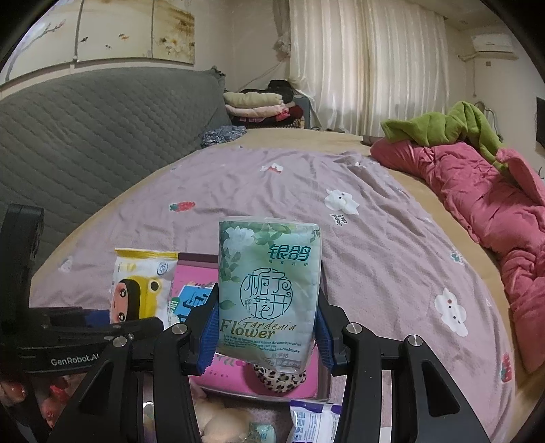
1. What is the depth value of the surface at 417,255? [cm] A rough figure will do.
The surface at 417,255 sits 36 centimeters from the camera.
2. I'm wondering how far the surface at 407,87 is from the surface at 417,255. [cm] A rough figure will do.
The Euclidean distance from the surface at 417,255 to the surface at 407,87 measures 274 centimeters.
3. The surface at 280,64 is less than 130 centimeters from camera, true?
No
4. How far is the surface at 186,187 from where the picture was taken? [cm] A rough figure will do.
The range from the camera to the surface at 186,187 is 64 centimeters.
